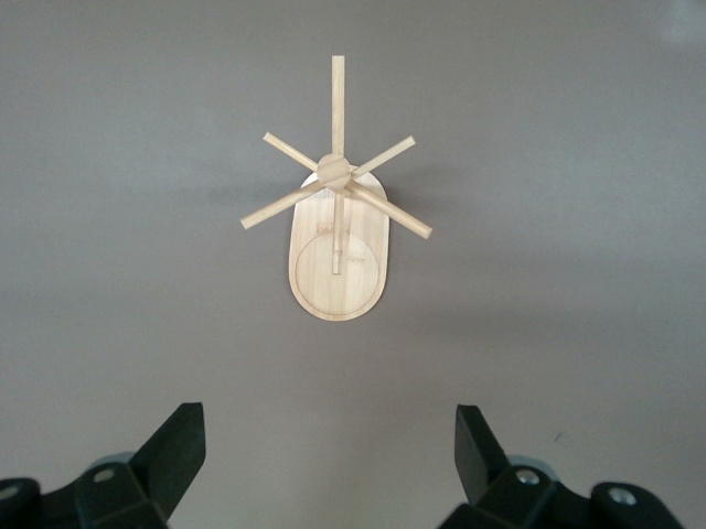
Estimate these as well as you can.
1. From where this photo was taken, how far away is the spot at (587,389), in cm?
64.6 cm
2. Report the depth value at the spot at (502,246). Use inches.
24.2 in
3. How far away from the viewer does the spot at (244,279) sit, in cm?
62.0 cm
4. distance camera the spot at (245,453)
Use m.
0.658 m
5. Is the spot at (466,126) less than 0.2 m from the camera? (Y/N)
N
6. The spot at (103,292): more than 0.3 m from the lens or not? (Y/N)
Y
